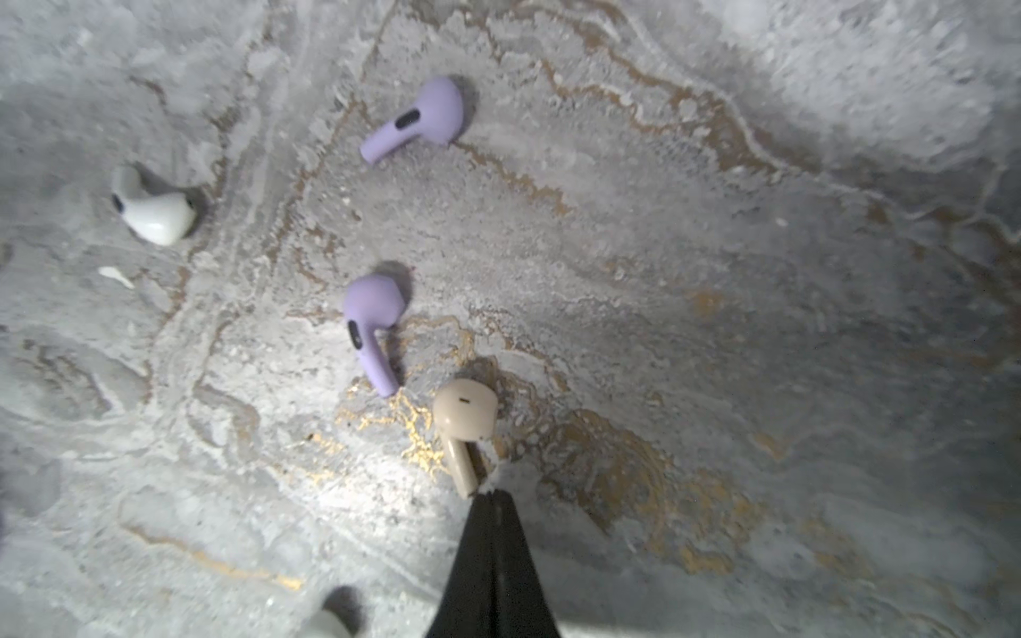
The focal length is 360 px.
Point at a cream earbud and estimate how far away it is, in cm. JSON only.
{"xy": [466, 402], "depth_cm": 9.4}
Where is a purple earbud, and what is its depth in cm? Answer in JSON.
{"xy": [374, 300], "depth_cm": 9.8}
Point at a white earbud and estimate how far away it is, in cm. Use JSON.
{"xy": [157, 216], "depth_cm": 10.6}
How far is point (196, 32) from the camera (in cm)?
11.8
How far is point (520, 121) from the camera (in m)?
0.104
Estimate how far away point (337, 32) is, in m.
0.112
